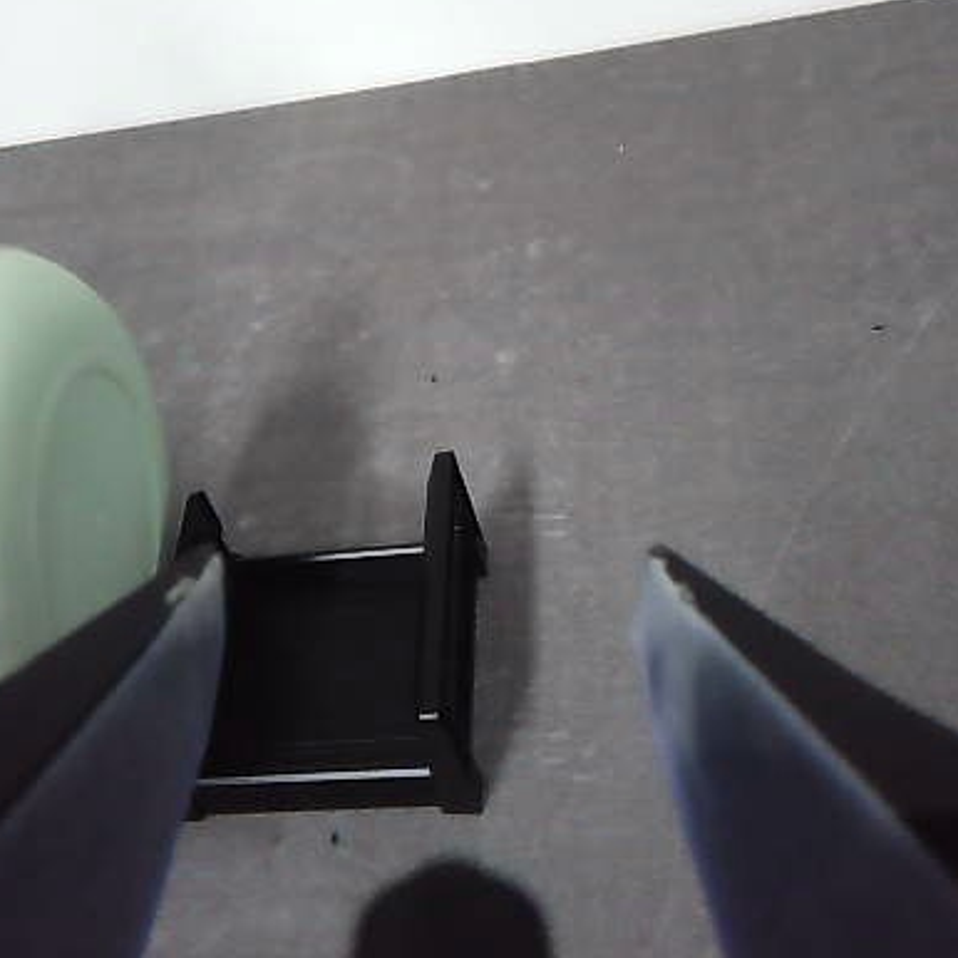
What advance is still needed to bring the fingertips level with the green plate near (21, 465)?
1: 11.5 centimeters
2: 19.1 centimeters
2
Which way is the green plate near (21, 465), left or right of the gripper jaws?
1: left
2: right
1
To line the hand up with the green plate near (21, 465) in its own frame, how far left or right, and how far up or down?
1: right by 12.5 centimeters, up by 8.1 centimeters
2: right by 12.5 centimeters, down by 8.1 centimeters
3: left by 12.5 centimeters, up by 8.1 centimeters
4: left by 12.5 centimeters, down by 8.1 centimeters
4
